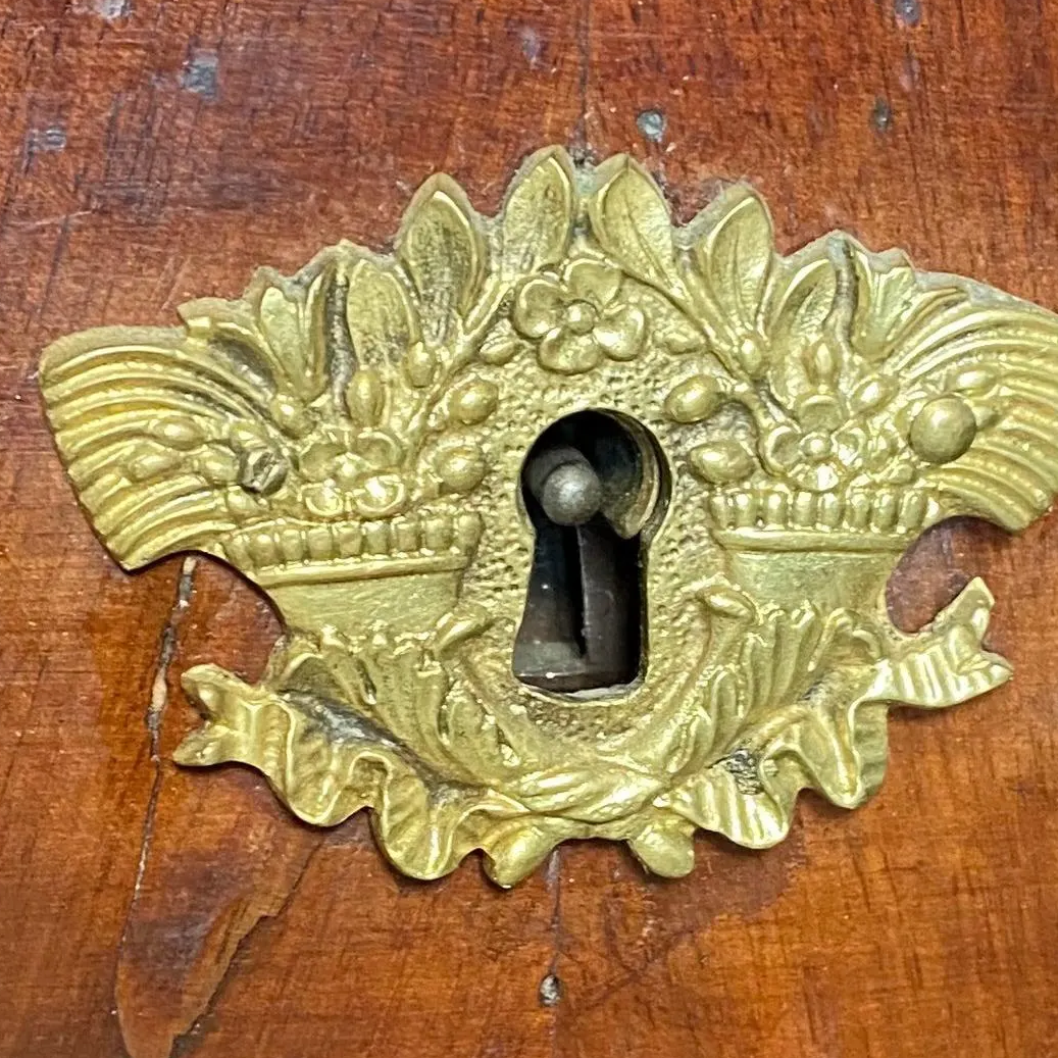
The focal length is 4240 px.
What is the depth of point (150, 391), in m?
0.288
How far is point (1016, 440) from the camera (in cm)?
30.1
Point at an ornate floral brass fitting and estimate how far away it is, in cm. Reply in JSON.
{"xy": [575, 513], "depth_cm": 30.0}
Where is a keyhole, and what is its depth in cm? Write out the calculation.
Position in the image: (588, 553)
Edges: (575, 692), (601, 411)
Span in the image = √((601 − 575)² + (692 − 411)²) = 282 px
Real span ≈ 2.0 cm
Distance from the camera = focal length × real span / span in the image = 4240 × 2.0 / 282 = 30.1 cm
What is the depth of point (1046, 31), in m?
0.298
